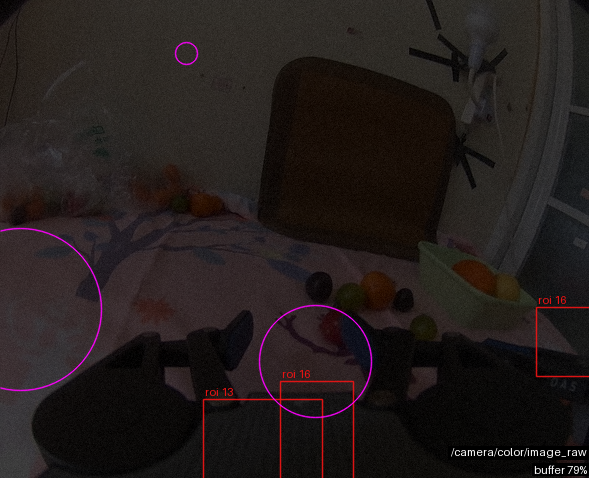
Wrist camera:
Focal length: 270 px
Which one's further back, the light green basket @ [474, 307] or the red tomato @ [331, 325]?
light green basket
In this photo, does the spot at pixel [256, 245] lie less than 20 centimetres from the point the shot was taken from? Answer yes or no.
no
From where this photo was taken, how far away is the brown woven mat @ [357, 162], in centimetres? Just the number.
47.9
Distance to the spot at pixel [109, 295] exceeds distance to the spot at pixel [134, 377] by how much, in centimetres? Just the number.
11.7
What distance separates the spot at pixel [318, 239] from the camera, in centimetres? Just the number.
44.0
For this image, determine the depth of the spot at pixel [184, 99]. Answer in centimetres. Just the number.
38.7
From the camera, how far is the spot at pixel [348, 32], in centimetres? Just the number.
37.7
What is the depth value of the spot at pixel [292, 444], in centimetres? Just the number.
4.5
